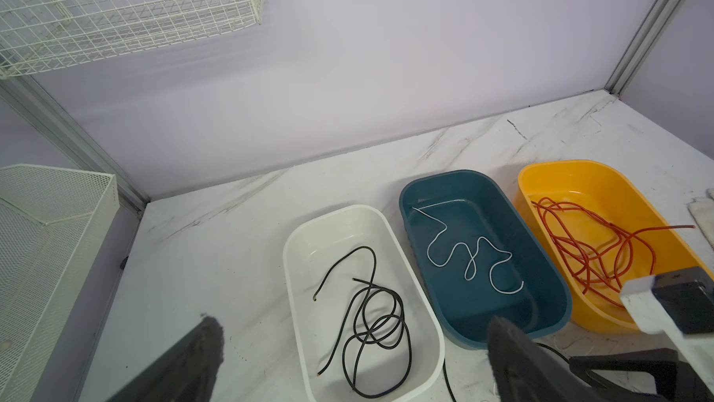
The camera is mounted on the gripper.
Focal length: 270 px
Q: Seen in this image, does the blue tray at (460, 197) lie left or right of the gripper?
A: right
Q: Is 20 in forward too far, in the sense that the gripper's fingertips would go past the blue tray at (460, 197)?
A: Yep
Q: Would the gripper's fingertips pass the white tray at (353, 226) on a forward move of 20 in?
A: Yep
